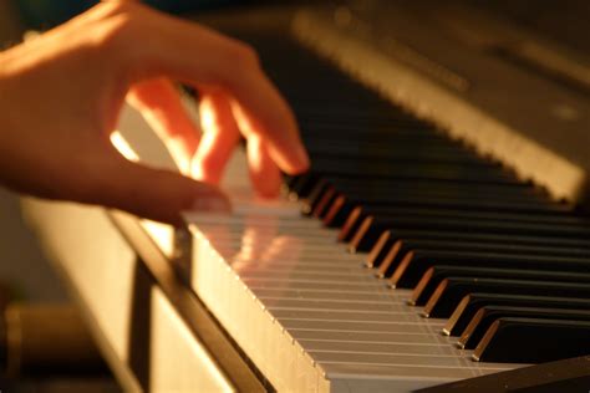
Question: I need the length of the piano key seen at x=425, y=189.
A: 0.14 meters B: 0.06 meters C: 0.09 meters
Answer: C

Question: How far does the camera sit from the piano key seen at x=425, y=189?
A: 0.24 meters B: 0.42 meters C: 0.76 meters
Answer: C

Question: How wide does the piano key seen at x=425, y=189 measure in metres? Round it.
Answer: 0.01 meters

